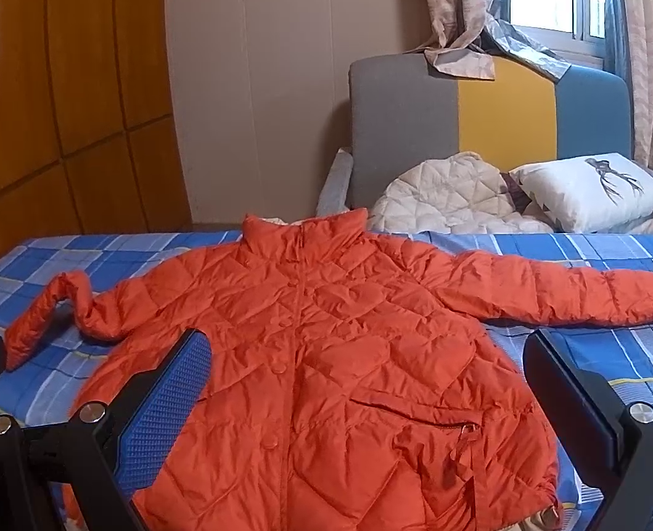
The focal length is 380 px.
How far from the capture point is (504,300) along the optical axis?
1.492 feet

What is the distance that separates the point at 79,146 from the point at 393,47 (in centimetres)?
128.5

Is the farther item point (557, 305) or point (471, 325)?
point (557, 305)

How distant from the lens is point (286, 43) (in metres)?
1.410

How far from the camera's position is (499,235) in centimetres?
69.7

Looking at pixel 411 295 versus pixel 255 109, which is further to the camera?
pixel 255 109

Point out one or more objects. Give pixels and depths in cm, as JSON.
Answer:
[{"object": "white quilted garment", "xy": [448, 191], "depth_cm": 107.2}, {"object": "pillow", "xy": [591, 184], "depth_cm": 86.8}]

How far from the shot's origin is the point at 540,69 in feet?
3.520

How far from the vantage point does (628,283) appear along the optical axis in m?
0.461

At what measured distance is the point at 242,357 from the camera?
344 millimetres

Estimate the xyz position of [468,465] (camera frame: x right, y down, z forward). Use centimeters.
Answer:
(9.9, 15.0, 23.7)

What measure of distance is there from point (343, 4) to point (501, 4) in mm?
655

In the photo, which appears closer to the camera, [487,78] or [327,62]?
[487,78]

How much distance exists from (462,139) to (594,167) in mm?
466

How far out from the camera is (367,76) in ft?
3.919

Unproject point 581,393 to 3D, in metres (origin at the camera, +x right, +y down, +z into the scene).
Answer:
(0.062, 0.034, 0.075)

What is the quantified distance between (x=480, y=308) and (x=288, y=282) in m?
0.250

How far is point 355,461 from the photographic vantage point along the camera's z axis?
0.797ft
